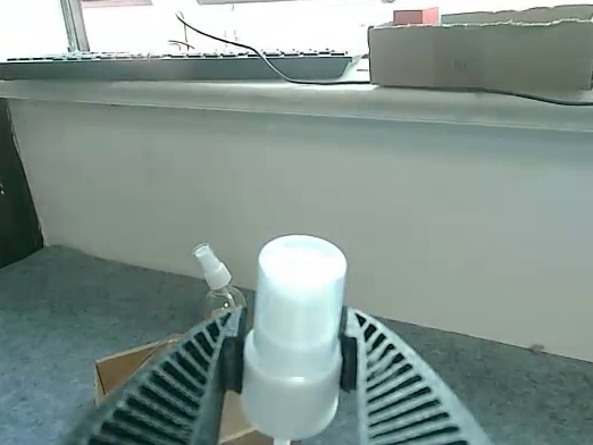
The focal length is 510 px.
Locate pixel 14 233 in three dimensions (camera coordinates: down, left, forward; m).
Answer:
(0.016, 0.431, 0.786)

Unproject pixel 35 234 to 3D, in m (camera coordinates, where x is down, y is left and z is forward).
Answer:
(0.019, 0.415, 0.818)

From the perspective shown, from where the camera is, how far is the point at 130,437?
84 mm

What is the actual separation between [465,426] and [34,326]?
0.647m

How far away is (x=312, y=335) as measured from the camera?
111 millimetres

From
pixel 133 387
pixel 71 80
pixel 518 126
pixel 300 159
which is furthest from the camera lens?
pixel 71 80

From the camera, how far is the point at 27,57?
64.2cm

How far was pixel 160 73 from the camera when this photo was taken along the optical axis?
1.809 feet

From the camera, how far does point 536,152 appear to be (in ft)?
1.468

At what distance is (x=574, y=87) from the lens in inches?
15.45

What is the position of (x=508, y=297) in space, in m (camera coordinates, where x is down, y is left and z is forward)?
(0.076, -0.214, 0.520)

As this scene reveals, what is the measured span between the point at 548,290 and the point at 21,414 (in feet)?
1.711

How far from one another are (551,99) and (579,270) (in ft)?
0.576

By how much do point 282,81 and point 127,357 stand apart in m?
0.306

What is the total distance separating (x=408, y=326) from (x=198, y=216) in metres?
0.294

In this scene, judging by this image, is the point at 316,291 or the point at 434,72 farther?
the point at 434,72

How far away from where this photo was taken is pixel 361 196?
1.782ft

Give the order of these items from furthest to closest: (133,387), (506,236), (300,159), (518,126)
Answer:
1. (300,159)
2. (506,236)
3. (518,126)
4. (133,387)

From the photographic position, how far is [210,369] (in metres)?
0.104

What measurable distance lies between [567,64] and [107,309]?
0.562 m

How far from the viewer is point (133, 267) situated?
0.746m

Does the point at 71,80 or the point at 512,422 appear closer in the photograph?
the point at 512,422
